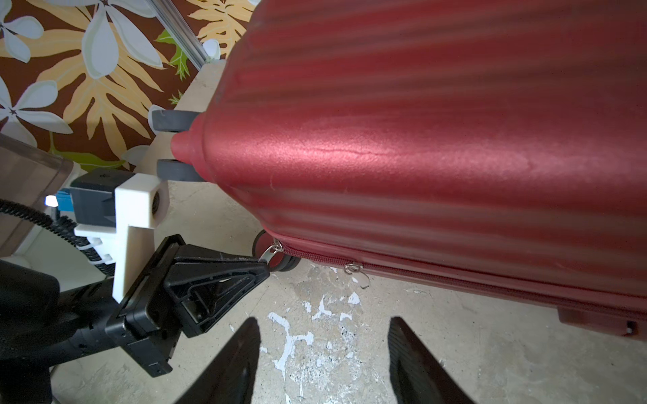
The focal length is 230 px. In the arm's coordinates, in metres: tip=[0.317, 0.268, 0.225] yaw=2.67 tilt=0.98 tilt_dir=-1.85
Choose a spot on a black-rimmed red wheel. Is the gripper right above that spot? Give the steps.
Black-rimmed red wheel: at (288, 263)
Spot straight below the gripper: (369, 332)
Error right in the picture ~ -0.101 m
Error up in the picture ~ 0.077 m
Picture right, in the arm's axes = (cos(yaw), sin(yaw)) = (cos(2.67), sin(2.67)) = (-0.891, 0.454)
Picture up, in the arm's axes = (-sin(yaw), cos(yaw)) = (-0.454, -0.891)
Move = error right * picture right + error up * picture up = -0.101 * (-0.891, 0.454) + 0.077 * (-0.454, -0.891) = (0.055, -0.114) m
Target = tip + move = (0.317, 0.268) + (0.055, -0.114) = (0.372, 0.154) m
Distance to move = sqrt(0.055**2 + (-0.114)**2) = 0.127 m
Lined up (within 0.02 m)? 0.127 >= 0.02, so no
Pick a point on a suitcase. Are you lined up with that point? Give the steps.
Suitcase: at (425, 139)
Spot straight below the gripper: (369, 332)
Error right in the picture ~ 0.049 m
Error up in the picture ~ 0.061 m
Picture right, in the arm's axes = (cos(yaw), sin(yaw)) = (cos(2.67), sin(2.67)) = (-0.891, 0.454)
Picture up, in the arm's axes = (-sin(yaw), cos(yaw)) = (-0.454, -0.891)
Move = error right * picture right + error up * picture up = 0.049 * (-0.891, 0.454) + 0.061 * (-0.454, -0.891) = (-0.071, -0.032) m
Target = tip + move = (0.317, 0.268) + (-0.071, -0.032) = (0.246, 0.236) m
Distance to move = sqrt((-0.071)**2 + (-0.032)**2) = 0.078 m
Lined up (within 0.02 m)? 0.078 >= 0.02, so no
